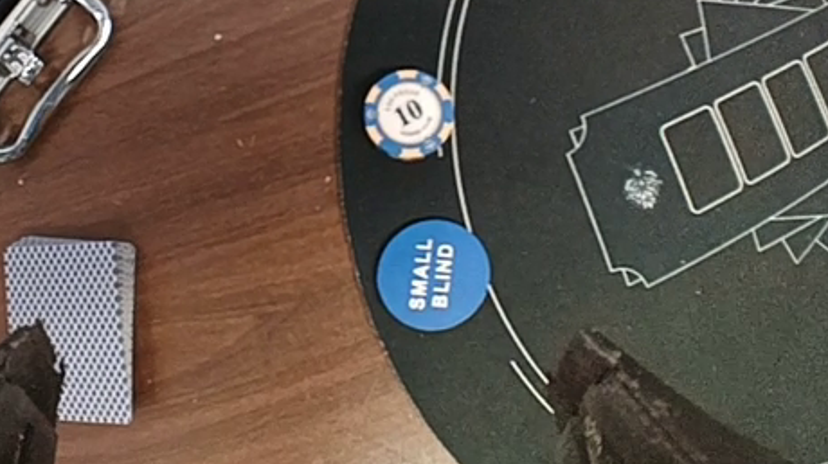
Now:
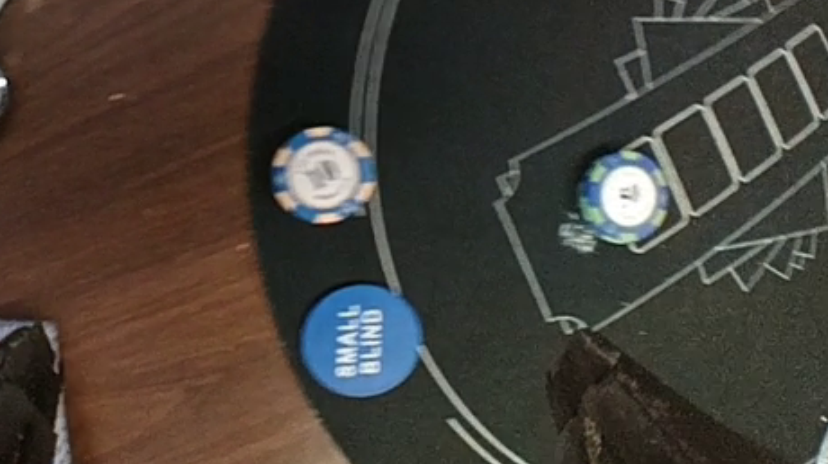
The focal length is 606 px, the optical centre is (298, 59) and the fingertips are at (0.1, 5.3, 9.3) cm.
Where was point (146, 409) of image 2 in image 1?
[217, 333]
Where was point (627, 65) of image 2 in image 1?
[688, 39]
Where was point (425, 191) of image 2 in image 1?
[501, 137]
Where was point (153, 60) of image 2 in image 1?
[254, 6]
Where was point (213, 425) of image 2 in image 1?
[280, 353]
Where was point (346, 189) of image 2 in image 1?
[430, 128]
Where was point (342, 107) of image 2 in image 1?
[430, 54]
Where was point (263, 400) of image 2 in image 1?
[332, 330]
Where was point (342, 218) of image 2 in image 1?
[425, 155]
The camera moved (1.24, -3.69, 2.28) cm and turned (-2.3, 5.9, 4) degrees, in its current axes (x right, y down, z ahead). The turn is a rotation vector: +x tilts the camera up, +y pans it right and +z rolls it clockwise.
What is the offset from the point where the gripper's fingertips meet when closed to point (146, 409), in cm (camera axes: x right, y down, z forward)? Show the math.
In image 1: (217, 333)
Lens distortion: too large to triangulate
Depth by eye ≈ 23.1 cm
Right of the camera ≈ -6.7 cm
Down from the camera ≈ 15.4 cm
Offset = (right, down, depth) − fingertips = (-6.7, 15.4, 23.1) − (0.1, 5.3, 9.3) = (-6.8, 10.1, 13.8) cm
Would the fingertips close on that exact spot? no
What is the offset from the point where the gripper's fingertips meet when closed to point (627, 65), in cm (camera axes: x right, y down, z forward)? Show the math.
In image 1: (688, 39)
Lens distortion: too large to triangulate
Depth by eye ≈ 26.0 cm
Right of the camera ≈ 15.7 cm
Down from the camera ≈ 0.3 cm
Offset = (right, down, depth) − fingertips = (15.7, 0.3, 26.0) − (0.1, 5.3, 9.3) = (15.6, -5.0, 16.7) cm
Would the fingertips close on that exact spot? no
